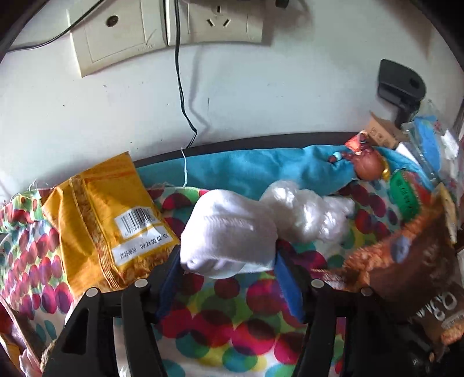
[request] Given a 2.3 centimeters finger opening, is the white cloth seen at (229,235) too wide?
[reply] Yes
[request] So if the yellow packet seen at (115,236) were to go to where the white cloth seen at (229,235) is, what's that move in the camera's left/right, up/down and forward/back? Measure in centimetres. Roughly is fine.
[reply] 9 right, 1 up and 2 back
